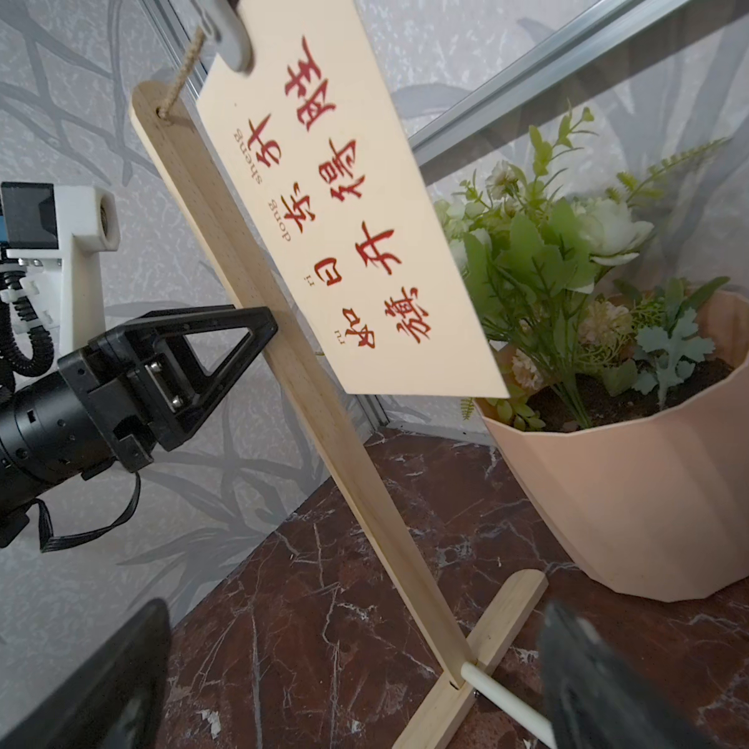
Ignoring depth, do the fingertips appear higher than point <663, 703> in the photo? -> Yes.
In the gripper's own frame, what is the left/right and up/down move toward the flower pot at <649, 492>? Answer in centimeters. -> It's 19.6 centimeters to the right and 10.1 centimeters down in the gripper's frame.
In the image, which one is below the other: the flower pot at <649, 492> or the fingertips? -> The fingertips appear below the flower pot at <649, 492> in the image.
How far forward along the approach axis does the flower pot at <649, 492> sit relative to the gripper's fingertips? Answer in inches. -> Something like 6.2 inches.
